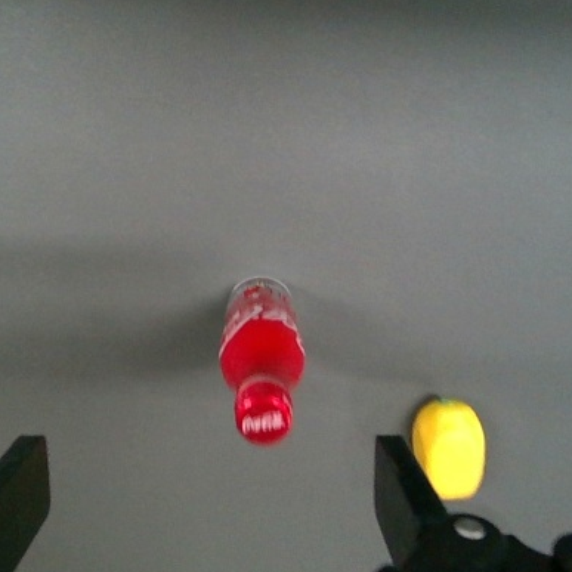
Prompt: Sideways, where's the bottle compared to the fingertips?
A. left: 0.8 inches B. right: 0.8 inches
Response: B

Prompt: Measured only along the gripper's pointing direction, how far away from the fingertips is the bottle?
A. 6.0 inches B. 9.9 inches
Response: A

